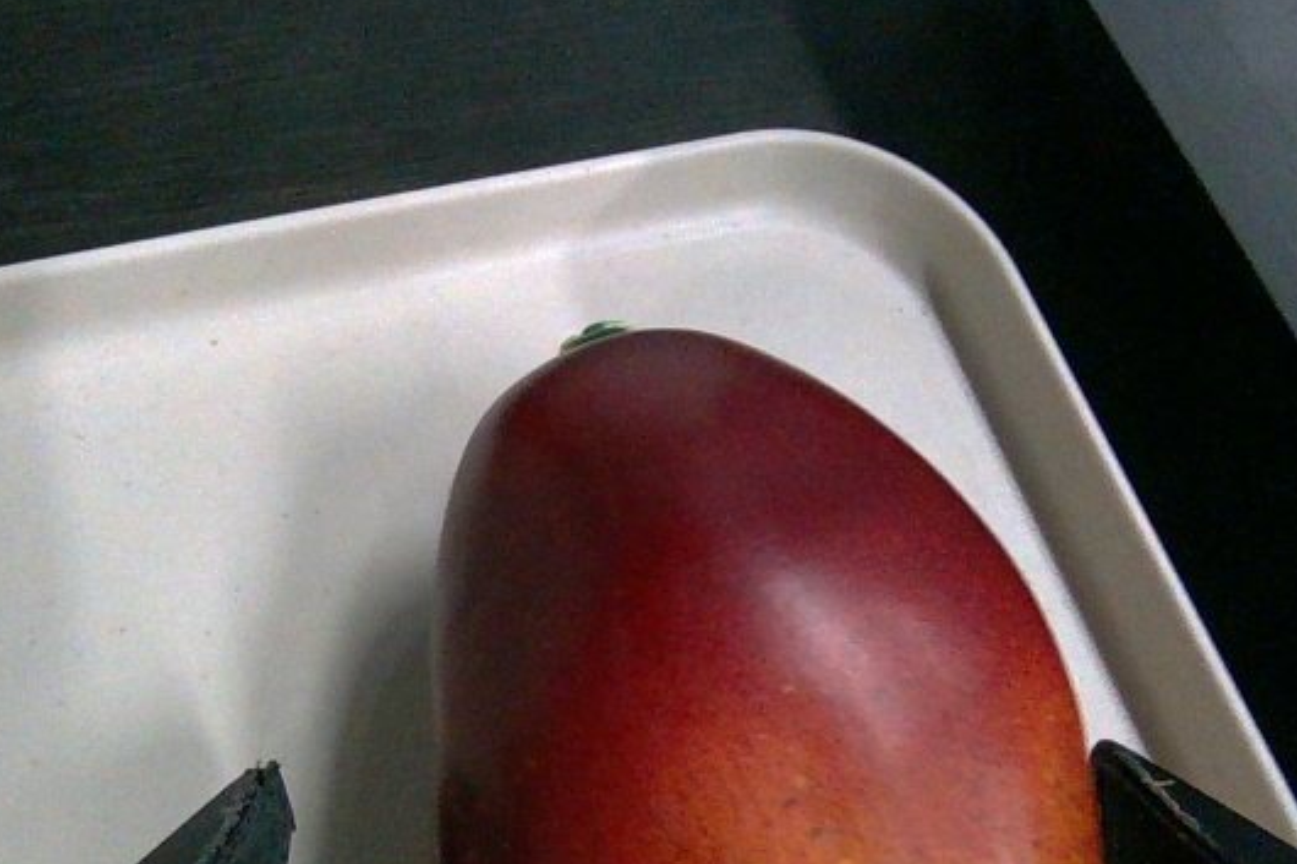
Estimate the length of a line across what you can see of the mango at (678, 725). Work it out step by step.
Real size ≈ 5.4 cm
Opposite edges: (444, 725), (1080, 725)
Apparent size = 1080 − 444 = 636 px
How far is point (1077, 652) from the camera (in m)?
0.134
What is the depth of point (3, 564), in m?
0.132
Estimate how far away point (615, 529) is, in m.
0.081
